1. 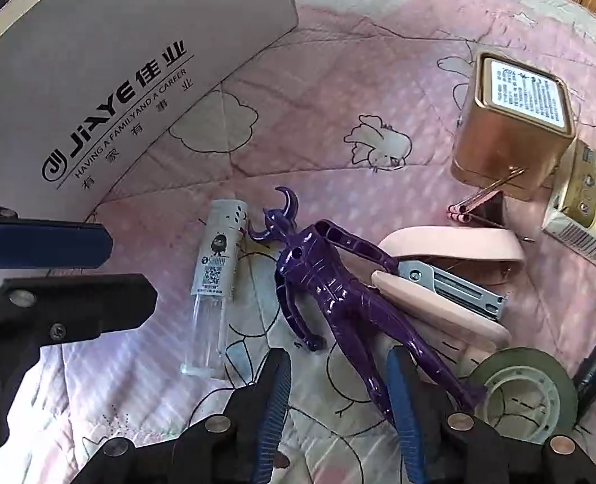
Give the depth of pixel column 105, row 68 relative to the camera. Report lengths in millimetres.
143
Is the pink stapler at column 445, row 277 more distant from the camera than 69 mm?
Yes
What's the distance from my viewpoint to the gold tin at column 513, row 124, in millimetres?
114
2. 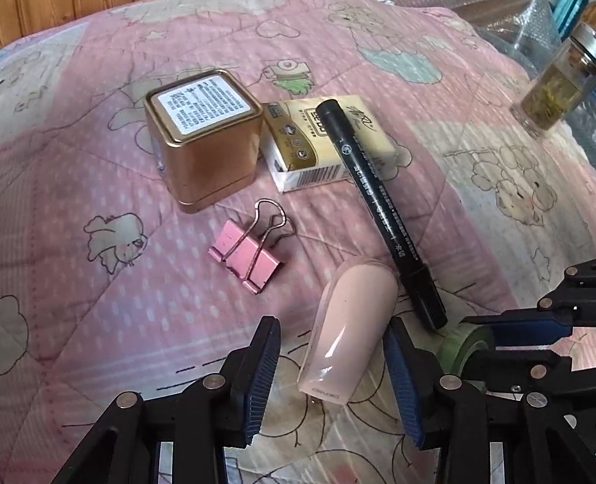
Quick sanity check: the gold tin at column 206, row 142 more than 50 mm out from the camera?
Yes
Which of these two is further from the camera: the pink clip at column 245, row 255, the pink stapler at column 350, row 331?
pink clip
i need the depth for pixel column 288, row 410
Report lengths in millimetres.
116
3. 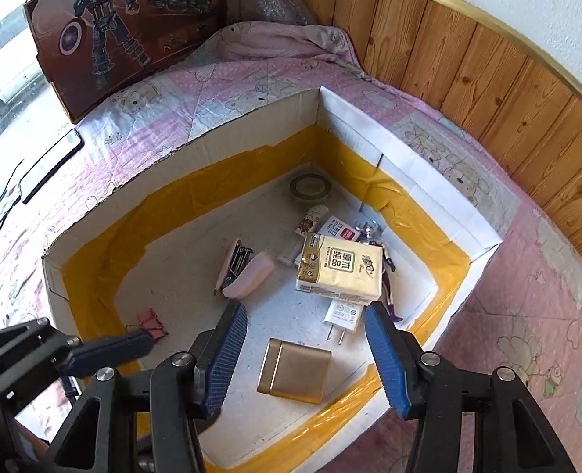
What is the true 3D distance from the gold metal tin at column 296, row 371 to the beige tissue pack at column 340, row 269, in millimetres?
94
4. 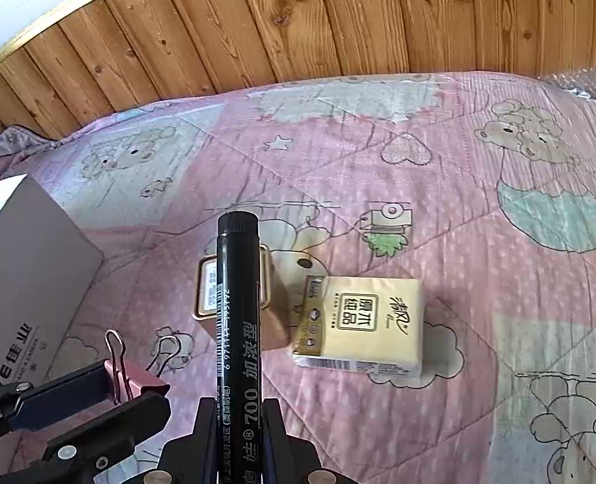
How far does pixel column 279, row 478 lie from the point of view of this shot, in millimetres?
72
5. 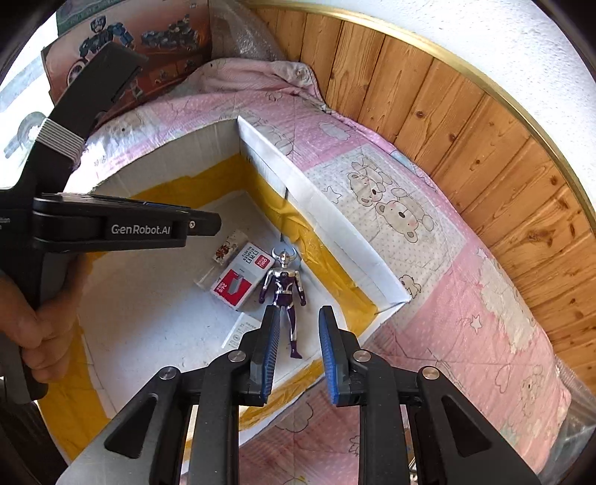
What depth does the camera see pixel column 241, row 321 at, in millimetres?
209
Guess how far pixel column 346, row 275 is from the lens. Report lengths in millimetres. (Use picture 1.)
126
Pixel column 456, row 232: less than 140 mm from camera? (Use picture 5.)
No
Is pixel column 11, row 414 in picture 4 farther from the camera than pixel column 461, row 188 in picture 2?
No
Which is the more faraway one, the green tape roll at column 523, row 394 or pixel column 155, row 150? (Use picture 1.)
pixel column 155, row 150
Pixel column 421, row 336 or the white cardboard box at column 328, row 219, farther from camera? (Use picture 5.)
pixel column 421, row 336
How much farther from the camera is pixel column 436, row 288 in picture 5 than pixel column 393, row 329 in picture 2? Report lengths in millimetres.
165
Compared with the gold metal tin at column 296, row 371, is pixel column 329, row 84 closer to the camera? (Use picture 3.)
No
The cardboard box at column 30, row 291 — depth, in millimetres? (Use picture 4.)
236
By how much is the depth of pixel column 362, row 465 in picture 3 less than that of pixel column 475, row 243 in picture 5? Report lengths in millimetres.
128
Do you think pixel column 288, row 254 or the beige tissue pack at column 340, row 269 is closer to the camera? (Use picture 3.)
beige tissue pack at column 340, row 269
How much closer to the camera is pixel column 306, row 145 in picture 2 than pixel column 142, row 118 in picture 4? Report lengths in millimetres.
358
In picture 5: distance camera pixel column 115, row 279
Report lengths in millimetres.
225
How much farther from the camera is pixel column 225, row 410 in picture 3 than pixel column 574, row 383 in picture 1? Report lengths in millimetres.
115
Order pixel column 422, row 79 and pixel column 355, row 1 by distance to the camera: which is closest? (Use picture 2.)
pixel column 422, row 79
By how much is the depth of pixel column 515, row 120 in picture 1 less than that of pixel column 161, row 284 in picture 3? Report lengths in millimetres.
153
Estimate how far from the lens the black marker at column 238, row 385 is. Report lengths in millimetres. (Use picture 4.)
98
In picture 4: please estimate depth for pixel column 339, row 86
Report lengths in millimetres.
429
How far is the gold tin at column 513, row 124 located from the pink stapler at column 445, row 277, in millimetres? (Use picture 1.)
69
